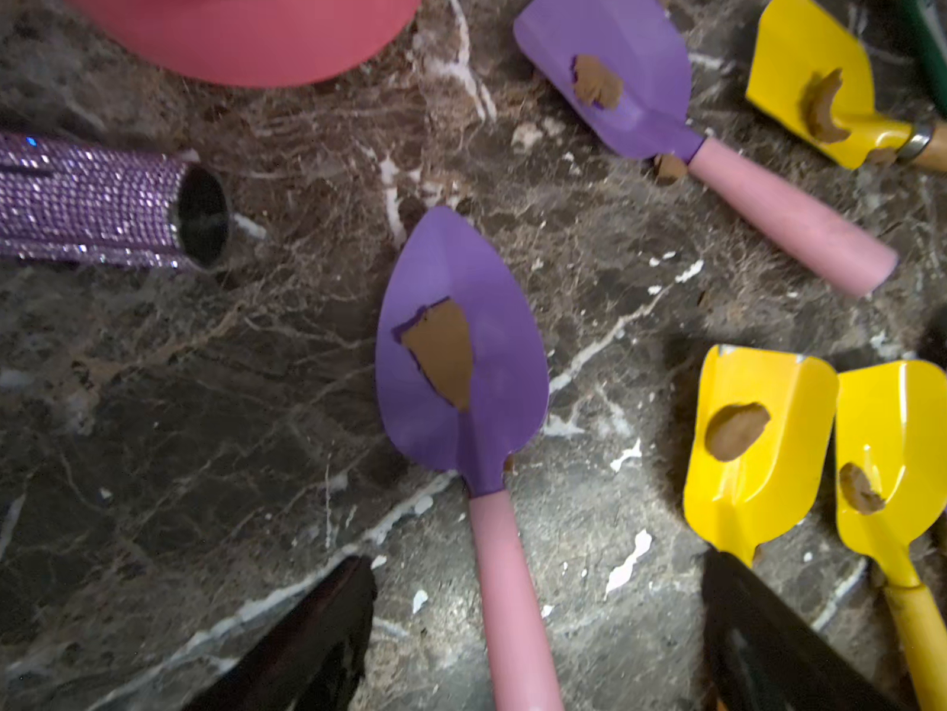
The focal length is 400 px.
Input: If the salmon-pink plastic bucket @ 251,37 were nudged away from the picture's centre line, which way would it travel, right or left?
A: left
B: right
Output: A: left
Input: To get the salmon-pink plastic bucket @ 251,37 out of the picture by the longest sideways route, do I slide it left or right?
A: right
B: left
Output: A: right
